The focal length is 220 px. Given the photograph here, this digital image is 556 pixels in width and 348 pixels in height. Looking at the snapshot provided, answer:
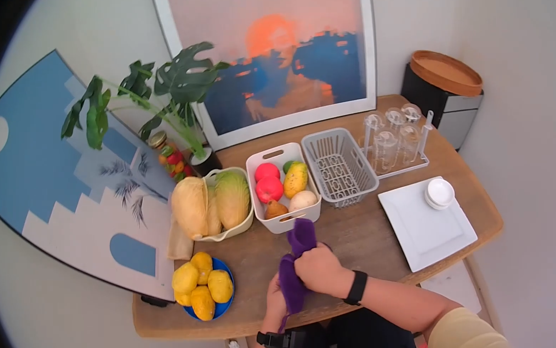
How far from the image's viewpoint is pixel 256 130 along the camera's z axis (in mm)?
861

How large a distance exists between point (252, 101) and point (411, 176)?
24.49 inches

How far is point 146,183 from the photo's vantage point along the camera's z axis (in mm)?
670

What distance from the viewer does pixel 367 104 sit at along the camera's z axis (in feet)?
2.736

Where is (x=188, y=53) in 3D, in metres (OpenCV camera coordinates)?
(-0.212, -0.276, 0.413)

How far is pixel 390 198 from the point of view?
0.545 metres

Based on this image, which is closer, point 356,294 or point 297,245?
point 356,294

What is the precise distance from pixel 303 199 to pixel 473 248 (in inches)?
20.74

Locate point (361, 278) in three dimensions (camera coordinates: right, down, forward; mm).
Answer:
(136, 173, 313)

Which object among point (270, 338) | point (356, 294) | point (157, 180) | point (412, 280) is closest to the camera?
point (356, 294)

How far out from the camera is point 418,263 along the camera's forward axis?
42.4cm

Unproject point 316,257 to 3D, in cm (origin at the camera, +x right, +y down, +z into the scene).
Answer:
(6.5, 14.5, 35.7)

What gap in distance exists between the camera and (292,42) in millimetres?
651

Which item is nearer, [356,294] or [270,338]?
[356,294]

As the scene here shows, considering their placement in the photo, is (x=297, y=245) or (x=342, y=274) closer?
(x=342, y=274)

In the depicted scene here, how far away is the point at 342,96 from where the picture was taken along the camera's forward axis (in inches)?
31.79

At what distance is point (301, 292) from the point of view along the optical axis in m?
0.385

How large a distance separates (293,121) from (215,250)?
0.562 meters

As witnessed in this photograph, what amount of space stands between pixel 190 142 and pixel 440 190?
2.741 feet

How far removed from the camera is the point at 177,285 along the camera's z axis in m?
0.452

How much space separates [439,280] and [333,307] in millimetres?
1107

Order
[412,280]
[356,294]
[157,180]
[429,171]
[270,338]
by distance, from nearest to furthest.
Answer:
[356,294] < [270,338] < [412,280] < [429,171] < [157,180]

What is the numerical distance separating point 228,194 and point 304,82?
489mm
